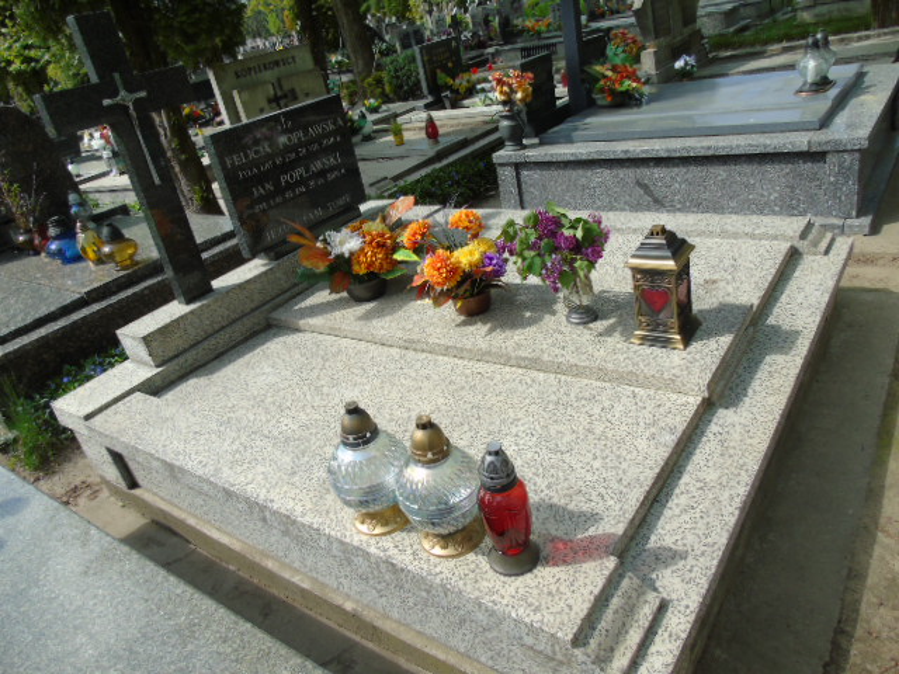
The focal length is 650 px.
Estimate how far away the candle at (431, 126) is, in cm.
525.0
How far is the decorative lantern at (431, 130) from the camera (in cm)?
525.0
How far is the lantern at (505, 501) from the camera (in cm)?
117.7
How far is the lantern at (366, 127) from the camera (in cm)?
532.4
